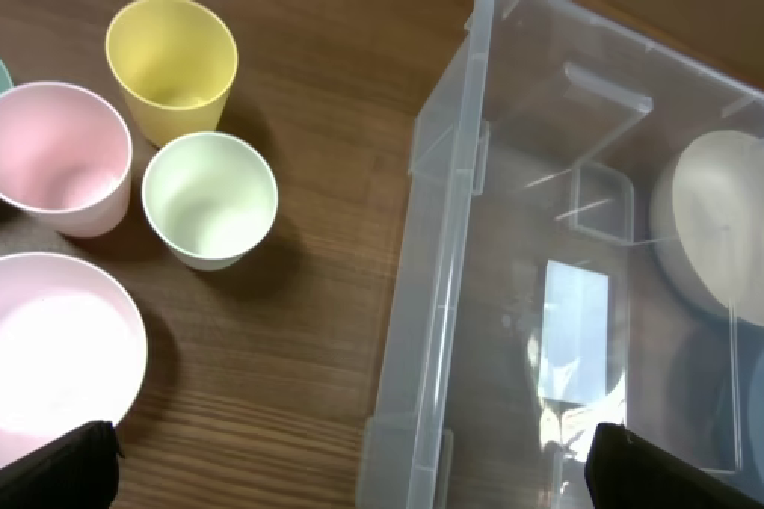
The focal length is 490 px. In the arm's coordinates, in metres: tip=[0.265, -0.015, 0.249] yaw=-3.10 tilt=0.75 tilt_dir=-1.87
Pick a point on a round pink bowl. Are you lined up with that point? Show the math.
Round pink bowl: pixel (24, 358)
Going straight down, the gripper lands at: (240, 408)
Offset right in the image ≈ -0.135 m
Offset up in the image ≈ 0.030 m
Image right, in the arm's axes = (cos(yaw), sin(yaw)) = (cos(-3.10), sin(-3.10)) = (-0.999, -0.042)
Image up, in the arm's axes = (-sin(yaw), cos(yaw)) = (0.042, -0.999)
Move = offset right · image right + offset up · image up = -0.135 · (-0.999, -0.042) + 0.030 · (0.042, -0.999) = (0.136, -0.024) m
Goal = tip + move = (0.265, -0.015) + (0.136, -0.024) = (0.401, -0.039) m
Length of the move = √(0.136² + (-0.024)²) = 0.138 m
Lined up (within 0.02 m)? 0.138 ≥ 0.02, so no
